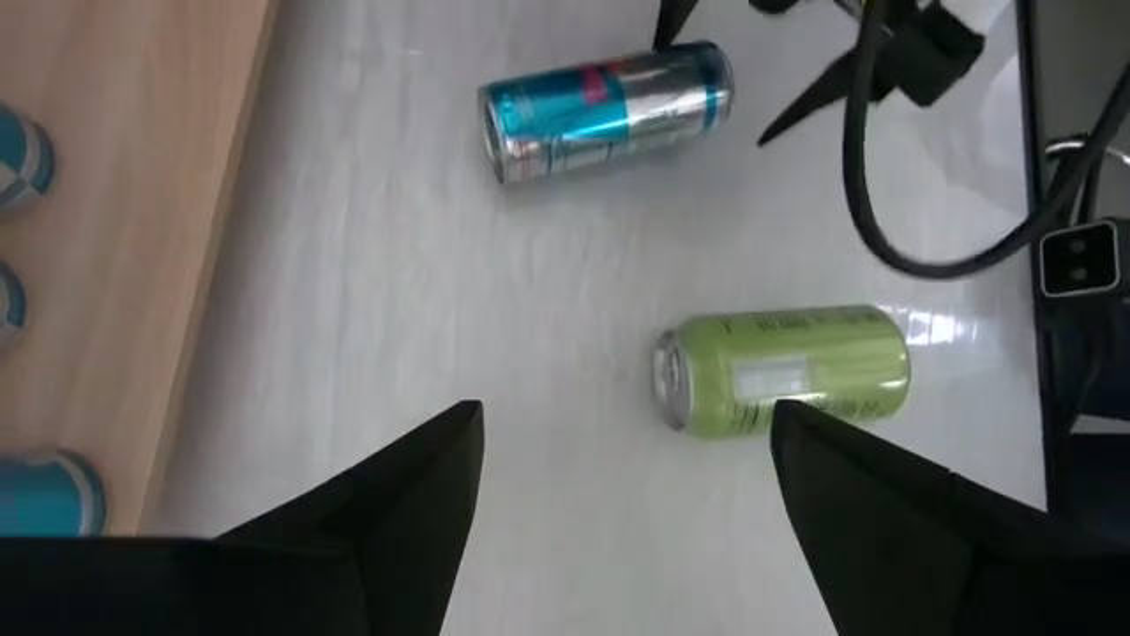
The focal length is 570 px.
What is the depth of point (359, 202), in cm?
31.4
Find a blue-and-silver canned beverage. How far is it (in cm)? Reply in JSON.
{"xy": [574, 115], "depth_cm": 28.2}
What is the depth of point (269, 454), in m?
0.289
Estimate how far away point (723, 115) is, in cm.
30.8
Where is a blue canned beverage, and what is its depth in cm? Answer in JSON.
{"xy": [25, 143], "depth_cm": 23.1}
